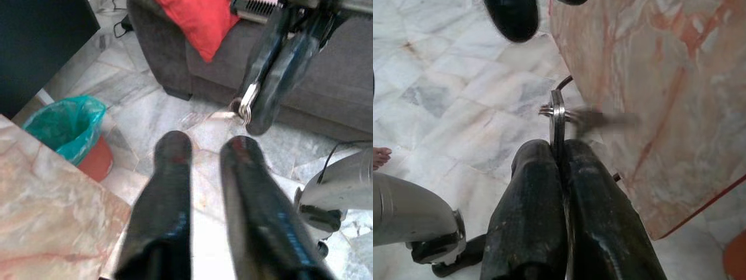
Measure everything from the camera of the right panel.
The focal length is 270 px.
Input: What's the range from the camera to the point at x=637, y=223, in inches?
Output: ~2.4 in.
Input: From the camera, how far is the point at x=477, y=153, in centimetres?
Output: ~101.2 cm.
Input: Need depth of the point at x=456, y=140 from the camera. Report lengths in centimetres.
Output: ~105.4 cm.
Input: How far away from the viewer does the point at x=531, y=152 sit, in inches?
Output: ~3.3 in.
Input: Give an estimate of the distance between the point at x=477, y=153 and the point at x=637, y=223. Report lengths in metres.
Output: ~1.007 m.
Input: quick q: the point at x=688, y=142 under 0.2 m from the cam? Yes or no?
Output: No.
